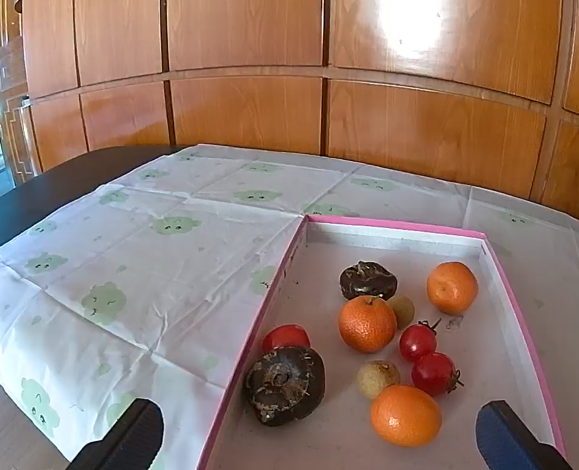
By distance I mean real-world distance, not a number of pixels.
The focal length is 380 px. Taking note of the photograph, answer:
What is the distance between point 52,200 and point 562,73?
861 mm

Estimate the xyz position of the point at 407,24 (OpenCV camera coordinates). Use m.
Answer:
(0.178, -0.344, 0.514)

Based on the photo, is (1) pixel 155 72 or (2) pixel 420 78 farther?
(1) pixel 155 72

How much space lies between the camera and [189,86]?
0.754 meters

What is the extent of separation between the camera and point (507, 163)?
1.743 feet

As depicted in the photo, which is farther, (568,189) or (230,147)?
(230,147)

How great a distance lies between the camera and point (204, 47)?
69.7cm

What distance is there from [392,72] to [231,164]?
312 mm

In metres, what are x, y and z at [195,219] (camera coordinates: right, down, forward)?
(-0.116, -0.021, 0.456)

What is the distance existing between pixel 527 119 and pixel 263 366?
54.3 cm

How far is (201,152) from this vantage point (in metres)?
0.722

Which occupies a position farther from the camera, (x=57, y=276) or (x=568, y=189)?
(x=568, y=189)

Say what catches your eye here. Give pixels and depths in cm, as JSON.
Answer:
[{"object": "table", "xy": [175, 256], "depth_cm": 38.2}, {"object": "pink tray", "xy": [470, 364], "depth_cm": 23.3}, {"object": "tablecloth", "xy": [126, 262], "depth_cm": 37.6}, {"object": "big dark fruit", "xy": [283, 385], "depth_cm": 19.6}, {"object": "smaller dark fruit", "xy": [368, 280], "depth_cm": 28.3}]

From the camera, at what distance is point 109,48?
2.626 feet

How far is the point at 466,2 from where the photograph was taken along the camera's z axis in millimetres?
451

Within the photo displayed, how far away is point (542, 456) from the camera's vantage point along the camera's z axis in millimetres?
61

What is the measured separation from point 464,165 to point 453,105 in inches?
4.05

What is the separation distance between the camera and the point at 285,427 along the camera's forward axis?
7.78 inches
